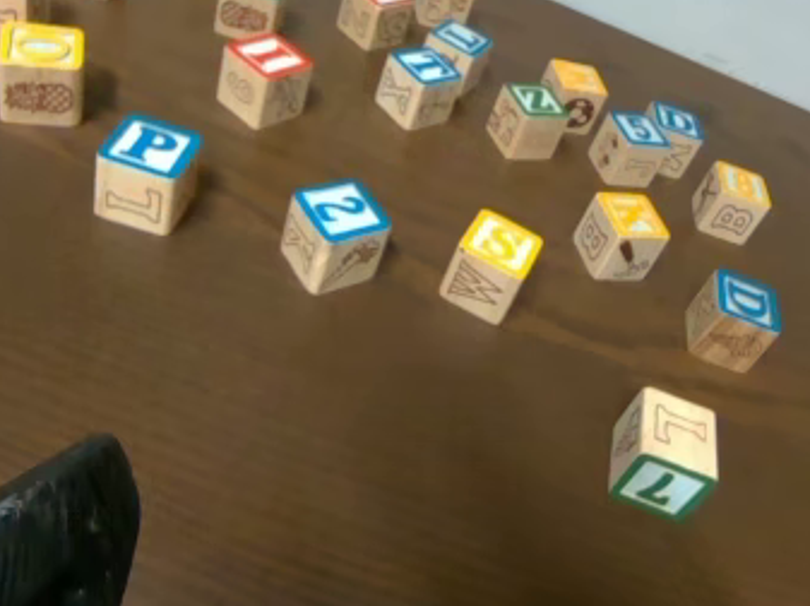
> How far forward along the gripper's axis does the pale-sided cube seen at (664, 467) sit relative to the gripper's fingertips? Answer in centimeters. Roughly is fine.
14 cm
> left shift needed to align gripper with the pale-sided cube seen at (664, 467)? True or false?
false
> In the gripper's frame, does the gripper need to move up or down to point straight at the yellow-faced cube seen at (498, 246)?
down
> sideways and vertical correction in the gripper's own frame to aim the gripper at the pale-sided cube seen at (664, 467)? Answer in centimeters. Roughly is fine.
right 5 cm / down 13 cm
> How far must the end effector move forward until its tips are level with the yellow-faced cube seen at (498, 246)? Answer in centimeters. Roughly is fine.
21 cm
